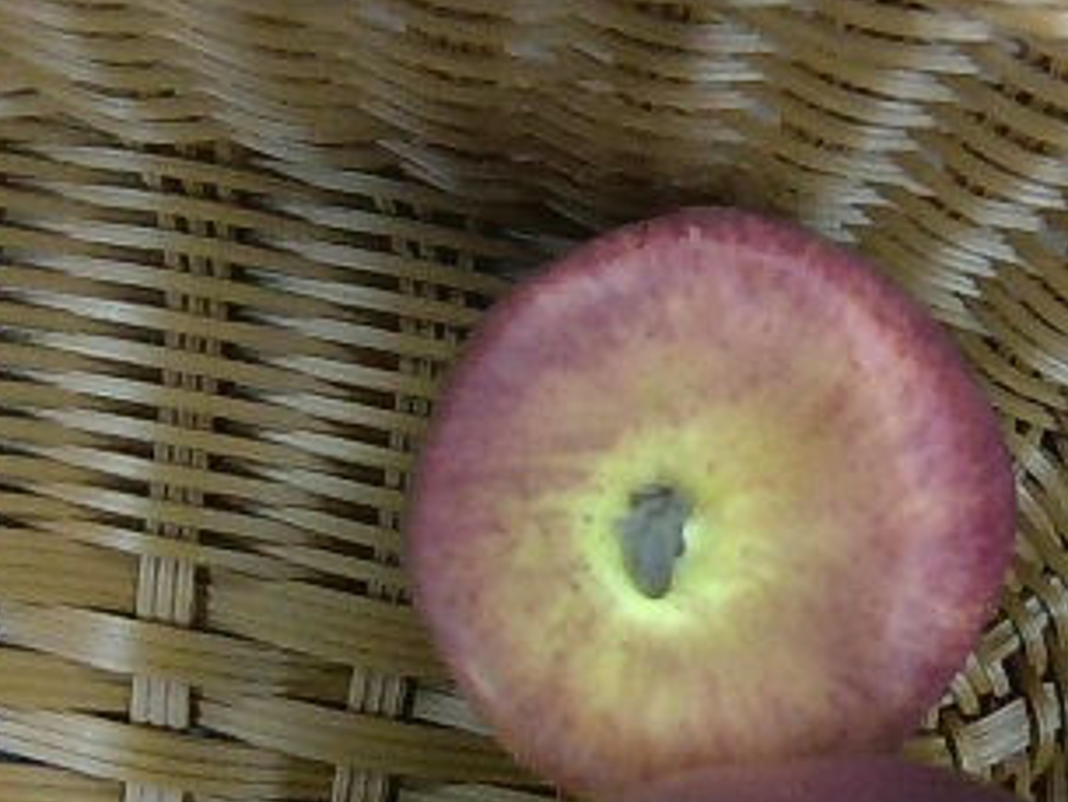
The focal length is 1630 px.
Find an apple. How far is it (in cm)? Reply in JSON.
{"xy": [716, 481], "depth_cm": 17.4}
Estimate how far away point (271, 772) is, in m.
0.25
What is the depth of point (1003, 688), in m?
0.25
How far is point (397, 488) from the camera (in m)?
0.24
